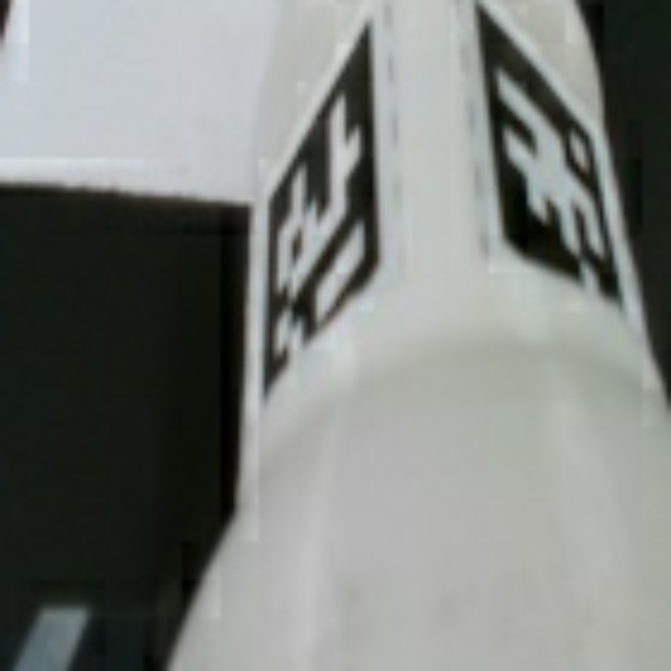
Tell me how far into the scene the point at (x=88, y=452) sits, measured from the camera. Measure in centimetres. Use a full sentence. Measured from the camera, the point at (x=88, y=452) is 12.2 centimetres away.
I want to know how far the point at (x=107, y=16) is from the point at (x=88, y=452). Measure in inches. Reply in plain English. Straight-line distance, the point at (x=107, y=16) to the point at (x=88, y=452): 2.0 inches.
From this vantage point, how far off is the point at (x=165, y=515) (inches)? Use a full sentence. The point at (x=165, y=515) has a depth from the camera of 4.6 inches.
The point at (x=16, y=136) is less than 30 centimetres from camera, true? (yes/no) yes
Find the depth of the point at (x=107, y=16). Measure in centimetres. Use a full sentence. The camera is separated from the point at (x=107, y=16) by 14.6 centimetres.
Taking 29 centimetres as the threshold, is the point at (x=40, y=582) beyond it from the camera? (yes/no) no
